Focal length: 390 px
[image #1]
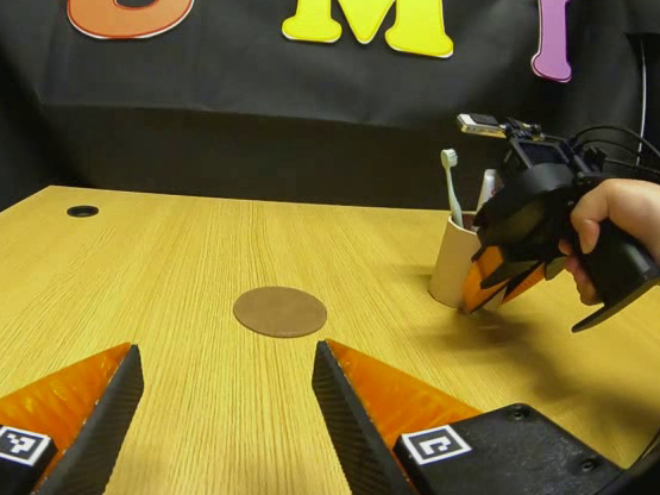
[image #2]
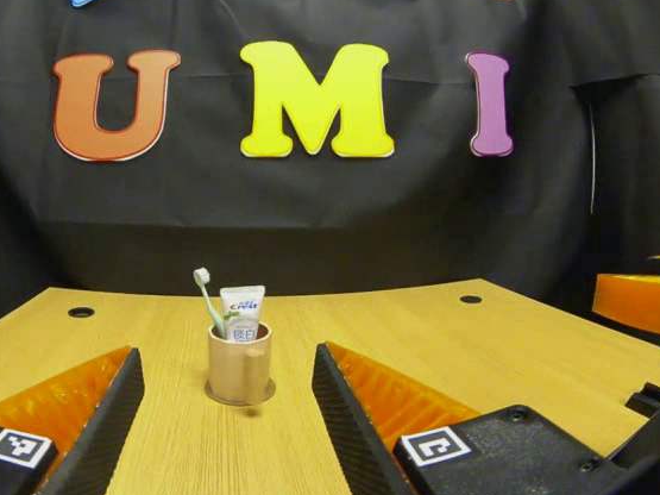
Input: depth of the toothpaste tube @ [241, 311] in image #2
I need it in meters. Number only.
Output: 0.383
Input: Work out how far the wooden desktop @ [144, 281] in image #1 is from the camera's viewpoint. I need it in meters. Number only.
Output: 0.350
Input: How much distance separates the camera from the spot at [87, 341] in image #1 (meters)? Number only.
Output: 0.247
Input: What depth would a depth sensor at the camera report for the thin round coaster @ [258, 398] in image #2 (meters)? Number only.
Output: 0.413
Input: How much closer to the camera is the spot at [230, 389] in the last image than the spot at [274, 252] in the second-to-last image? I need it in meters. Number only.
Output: 0.074
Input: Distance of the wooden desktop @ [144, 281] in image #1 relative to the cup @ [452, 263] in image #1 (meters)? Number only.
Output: 0.320
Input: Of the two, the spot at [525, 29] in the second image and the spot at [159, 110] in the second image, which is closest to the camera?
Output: spot at [159, 110] in the second image
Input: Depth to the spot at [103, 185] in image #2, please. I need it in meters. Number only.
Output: 0.643
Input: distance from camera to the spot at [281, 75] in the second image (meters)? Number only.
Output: 0.719
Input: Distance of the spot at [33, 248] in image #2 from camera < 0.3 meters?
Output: no
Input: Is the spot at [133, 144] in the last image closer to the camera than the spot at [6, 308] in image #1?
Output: no
